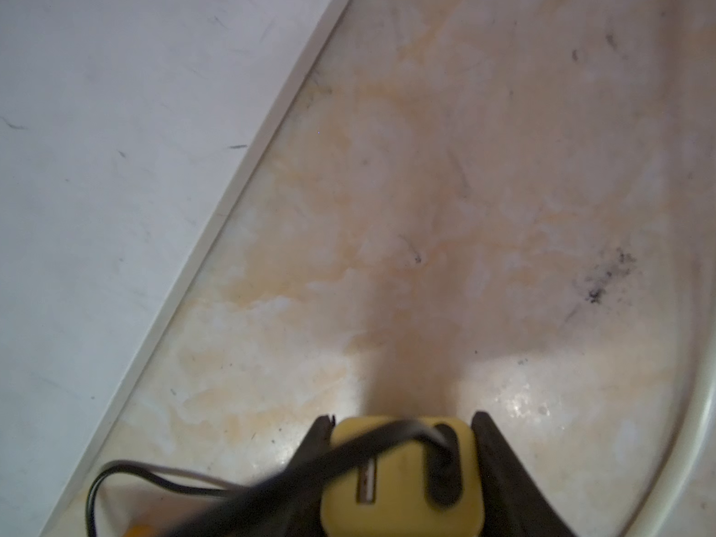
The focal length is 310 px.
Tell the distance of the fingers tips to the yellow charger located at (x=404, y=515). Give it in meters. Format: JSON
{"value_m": 0.025}

